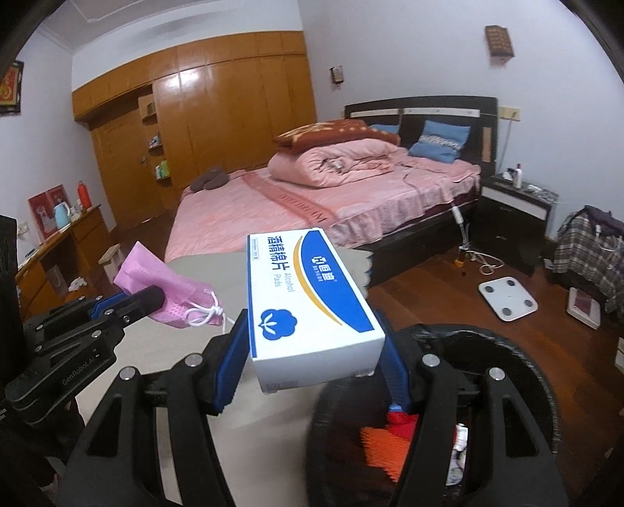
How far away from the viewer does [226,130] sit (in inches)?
110.43

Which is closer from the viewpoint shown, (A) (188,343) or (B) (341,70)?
(A) (188,343)

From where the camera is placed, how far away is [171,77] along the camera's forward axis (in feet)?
6.800

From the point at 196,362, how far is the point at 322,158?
126.4cm

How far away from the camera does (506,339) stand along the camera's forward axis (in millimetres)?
249

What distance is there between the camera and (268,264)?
0.131m

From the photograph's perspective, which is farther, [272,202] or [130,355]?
[272,202]

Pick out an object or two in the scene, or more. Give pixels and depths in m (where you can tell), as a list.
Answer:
- white floor scale (506, 298): 0.893 m
- black trash bin (488, 350): 0.259 m
- black nightstand (519, 210)
- pink bed (331, 195): 1.140 m
- wooden wardrobe (214, 129): 2.724 m
- mask (174, 284): 0.151 m

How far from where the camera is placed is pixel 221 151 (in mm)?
2914

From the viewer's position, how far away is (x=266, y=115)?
2.952 metres

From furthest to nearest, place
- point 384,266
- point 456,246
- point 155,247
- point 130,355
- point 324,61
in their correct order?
point 324,61 > point 155,247 > point 456,246 > point 384,266 > point 130,355

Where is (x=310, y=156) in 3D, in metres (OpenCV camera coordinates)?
(-0.013, -0.516, 1.171)

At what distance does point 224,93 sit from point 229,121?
441 millimetres

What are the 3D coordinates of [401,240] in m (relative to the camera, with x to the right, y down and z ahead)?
(0.444, -0.079, 1.139)

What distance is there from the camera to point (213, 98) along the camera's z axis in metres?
2.518

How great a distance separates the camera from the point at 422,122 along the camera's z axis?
1.654 m

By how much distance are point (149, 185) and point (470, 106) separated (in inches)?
161.58

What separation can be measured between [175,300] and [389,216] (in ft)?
3.473
